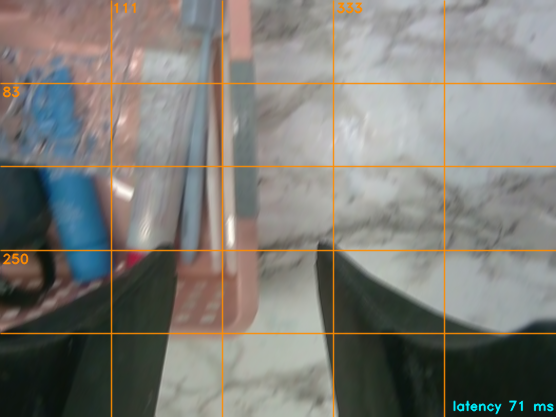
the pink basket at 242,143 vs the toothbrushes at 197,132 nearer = pink basket
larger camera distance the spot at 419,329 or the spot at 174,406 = spot at 174,406
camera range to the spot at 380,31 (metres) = 0.276
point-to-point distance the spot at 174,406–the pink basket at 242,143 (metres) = 0.229
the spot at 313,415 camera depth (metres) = 0.318
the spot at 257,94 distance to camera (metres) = 0.284
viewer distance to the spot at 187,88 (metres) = 0.274
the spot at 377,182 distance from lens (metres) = 0.291
